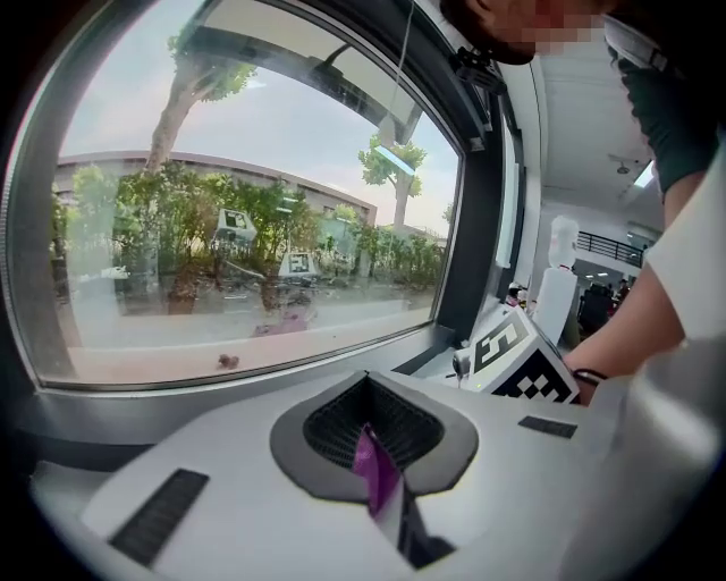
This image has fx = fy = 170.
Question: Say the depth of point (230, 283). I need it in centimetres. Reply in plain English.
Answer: Along the camera's viewing axis, point (230, 283) is 17.1cm out.

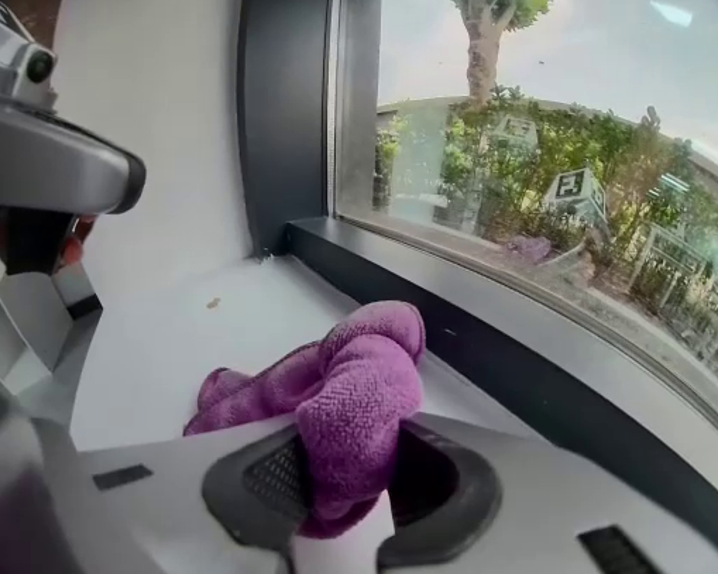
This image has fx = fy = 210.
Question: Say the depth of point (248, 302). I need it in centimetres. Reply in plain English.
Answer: Along the camera's viewing axis, point (248, 302) is 22.4cm out.

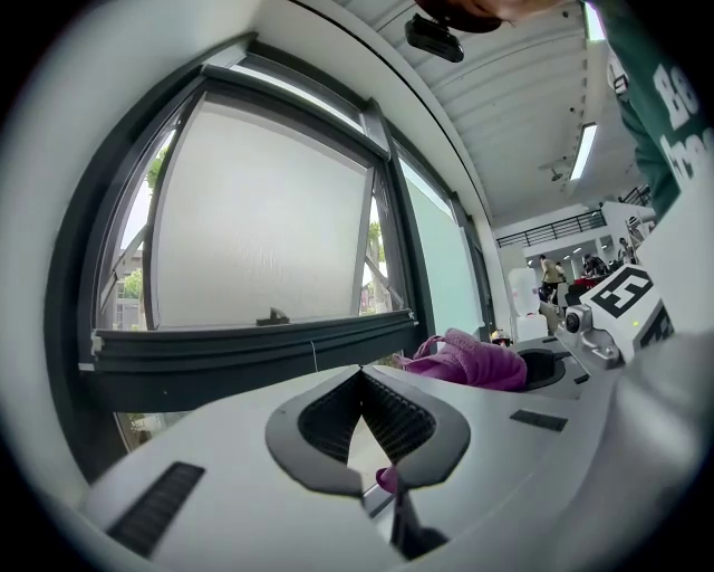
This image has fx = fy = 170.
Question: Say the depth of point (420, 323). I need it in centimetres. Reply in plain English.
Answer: Along the camera's viewing axis, point (420, 323) is 58.2cm out.

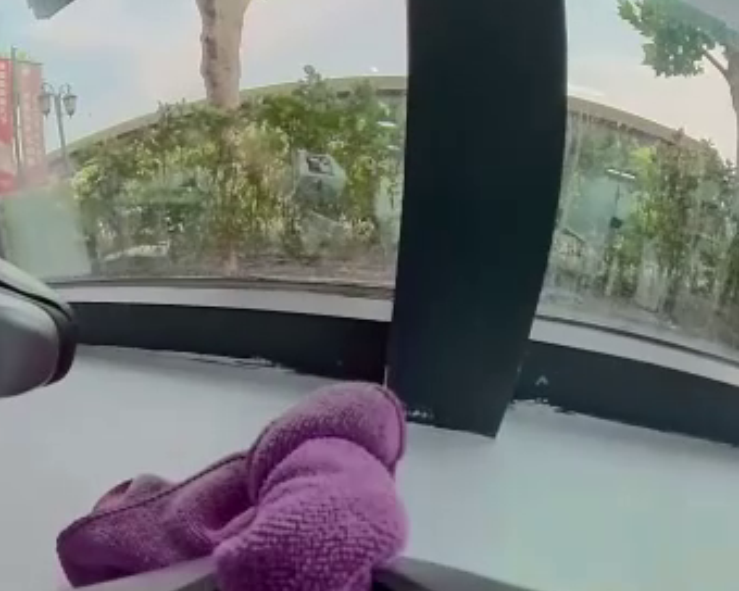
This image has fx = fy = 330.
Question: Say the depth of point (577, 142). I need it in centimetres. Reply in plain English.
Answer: Along the camera's viewing axis, point (577, 142) is 25.8cm out.

